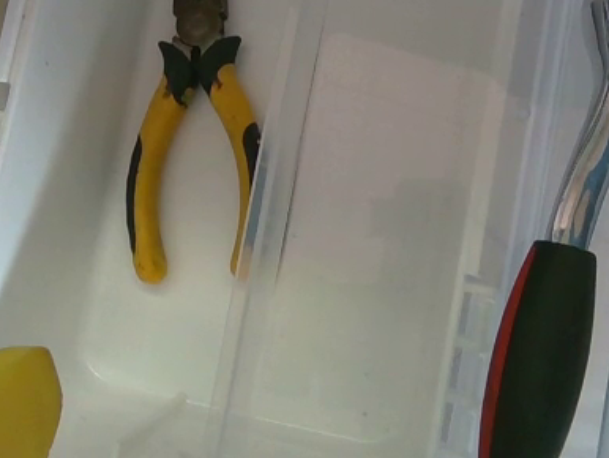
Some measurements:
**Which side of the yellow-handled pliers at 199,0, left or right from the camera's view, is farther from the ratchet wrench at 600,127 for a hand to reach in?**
left

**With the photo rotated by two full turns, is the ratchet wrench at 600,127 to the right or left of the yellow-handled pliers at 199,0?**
right

